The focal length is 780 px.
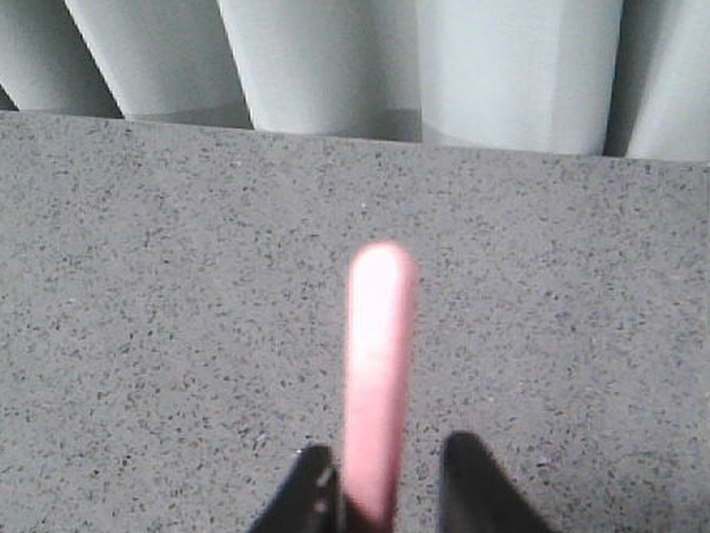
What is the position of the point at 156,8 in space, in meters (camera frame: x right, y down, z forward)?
(-0.102, -0.133, 0.412)

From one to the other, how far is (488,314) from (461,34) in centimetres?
13.0

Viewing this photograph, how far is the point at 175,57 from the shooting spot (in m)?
0.436

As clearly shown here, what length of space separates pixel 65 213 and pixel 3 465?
0.444ft

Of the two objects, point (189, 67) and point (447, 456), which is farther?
point (189, 67)

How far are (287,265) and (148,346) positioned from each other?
7.2cm

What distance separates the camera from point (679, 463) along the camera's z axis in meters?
0.283

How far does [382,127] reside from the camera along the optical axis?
0.436 meters

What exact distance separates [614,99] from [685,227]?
0.077 metres

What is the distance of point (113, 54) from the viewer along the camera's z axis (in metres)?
0.424

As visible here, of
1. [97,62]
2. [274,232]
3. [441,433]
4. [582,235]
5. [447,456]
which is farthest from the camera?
[97,62]

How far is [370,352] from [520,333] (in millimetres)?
250

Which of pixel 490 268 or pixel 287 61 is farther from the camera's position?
pixel 287 61

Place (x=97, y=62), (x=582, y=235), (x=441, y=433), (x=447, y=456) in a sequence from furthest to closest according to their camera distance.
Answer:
(x=97, y=62)
(x=582, y=235)
(x=441, y=433)
(x=447, y=456)

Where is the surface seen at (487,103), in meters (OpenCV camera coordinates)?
(0.064, -0.079, 0.380)

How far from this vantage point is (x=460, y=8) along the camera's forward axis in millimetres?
349

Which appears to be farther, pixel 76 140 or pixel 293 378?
pixel 76 140

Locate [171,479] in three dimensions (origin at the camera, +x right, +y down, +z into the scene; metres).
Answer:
(-0.072, 0.084, 0.309)

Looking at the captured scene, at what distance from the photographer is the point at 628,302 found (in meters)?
0.326

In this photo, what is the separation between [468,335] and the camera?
12.91 inches

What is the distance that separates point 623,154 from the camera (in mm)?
387

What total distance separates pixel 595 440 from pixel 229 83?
290mm

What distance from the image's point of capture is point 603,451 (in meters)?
0.290
